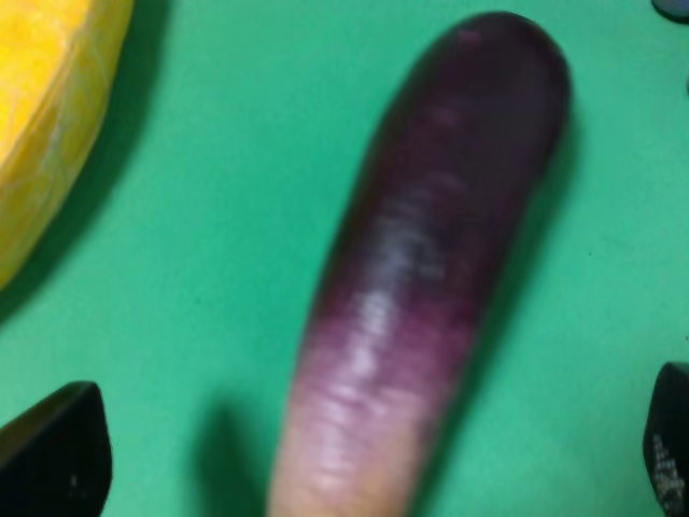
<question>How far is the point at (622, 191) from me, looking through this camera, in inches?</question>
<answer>About 7.7 inches.</answer>
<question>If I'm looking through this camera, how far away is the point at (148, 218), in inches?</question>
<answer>Close to 7.3 inches.</answer>
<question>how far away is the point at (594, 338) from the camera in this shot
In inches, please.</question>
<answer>I'd estimate 7.1 inches.</answer>
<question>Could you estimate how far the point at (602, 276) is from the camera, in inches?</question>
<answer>Maybe 7.3 inches.</answer>
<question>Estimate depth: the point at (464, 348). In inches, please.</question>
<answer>Approximately 5.6 inches.</answer>
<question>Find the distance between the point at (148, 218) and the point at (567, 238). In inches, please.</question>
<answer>Looks like 4.7 inches.</answer>
